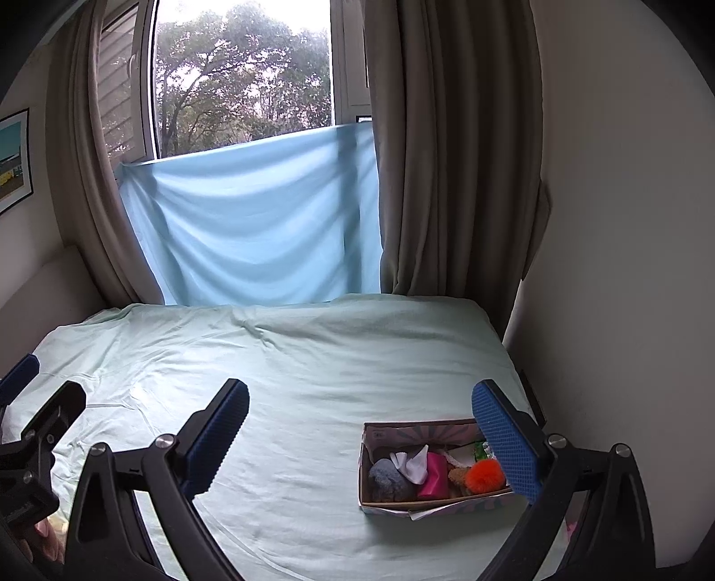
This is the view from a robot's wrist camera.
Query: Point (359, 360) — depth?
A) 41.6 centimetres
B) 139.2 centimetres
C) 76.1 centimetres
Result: C
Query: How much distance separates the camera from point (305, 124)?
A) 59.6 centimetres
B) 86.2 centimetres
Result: B
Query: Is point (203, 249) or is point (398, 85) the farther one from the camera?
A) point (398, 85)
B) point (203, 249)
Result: B
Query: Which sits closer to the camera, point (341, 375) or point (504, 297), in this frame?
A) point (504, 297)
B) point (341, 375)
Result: B
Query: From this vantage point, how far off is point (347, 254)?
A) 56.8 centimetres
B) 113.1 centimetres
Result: B
